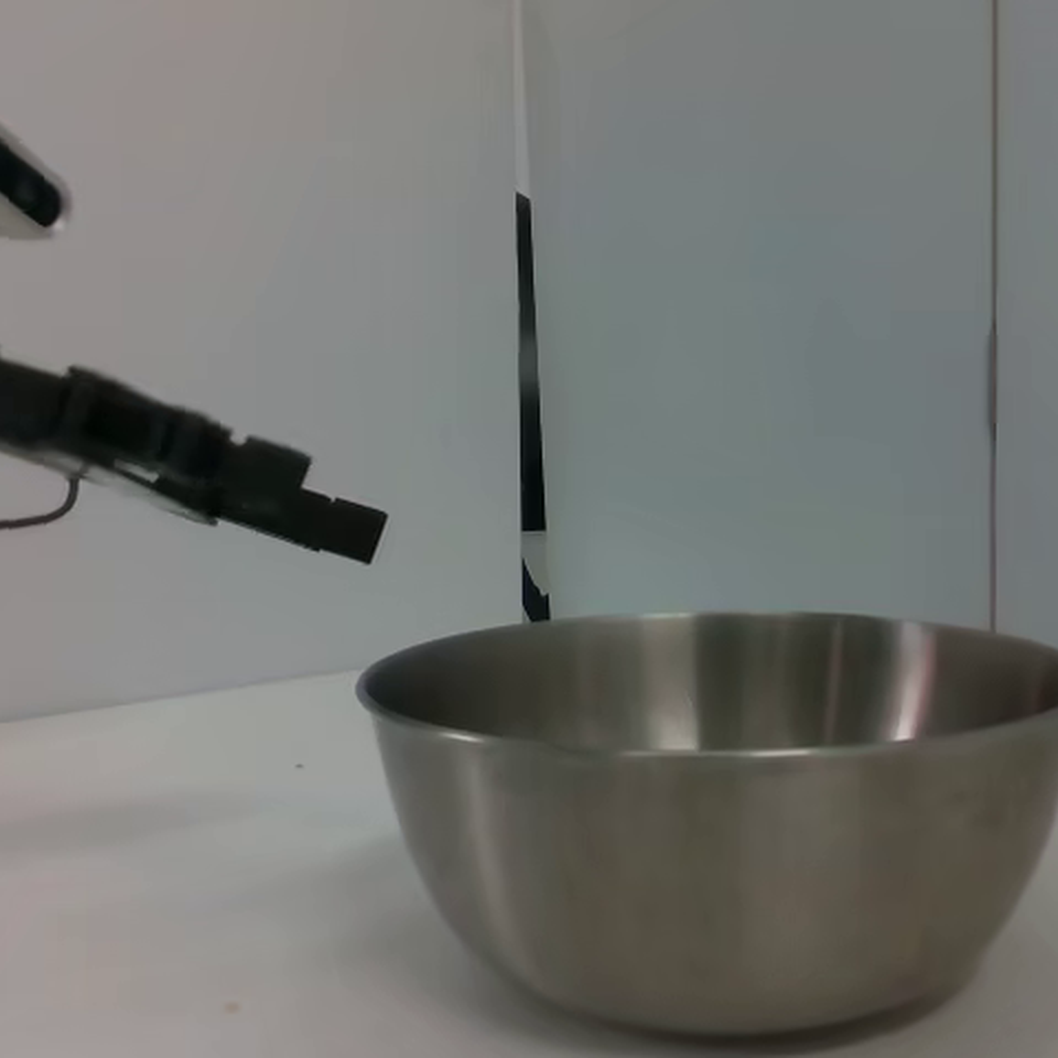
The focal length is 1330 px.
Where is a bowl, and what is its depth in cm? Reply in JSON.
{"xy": [728, 805], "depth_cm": 31.8}
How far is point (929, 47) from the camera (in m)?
0.670
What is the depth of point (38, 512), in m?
0.792
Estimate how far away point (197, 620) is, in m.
0.857
